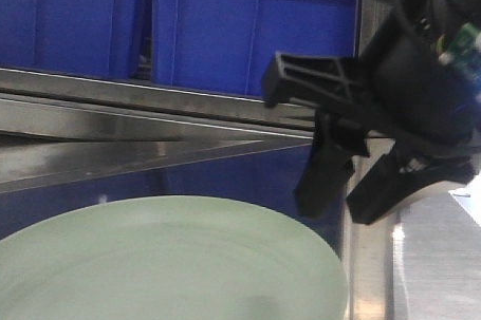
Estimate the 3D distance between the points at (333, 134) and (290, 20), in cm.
46.0
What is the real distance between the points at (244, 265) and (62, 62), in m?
0.532
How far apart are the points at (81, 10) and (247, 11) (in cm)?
23.7
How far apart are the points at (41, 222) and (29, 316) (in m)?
0.078
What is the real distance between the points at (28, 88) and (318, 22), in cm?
38.4
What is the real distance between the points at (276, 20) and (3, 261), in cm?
47.9
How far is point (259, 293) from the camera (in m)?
0.325
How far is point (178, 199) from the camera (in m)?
0.400
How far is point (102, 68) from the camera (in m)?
0.751
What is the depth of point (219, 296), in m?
0.321
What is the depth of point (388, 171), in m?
0.302
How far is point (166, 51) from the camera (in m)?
0.683
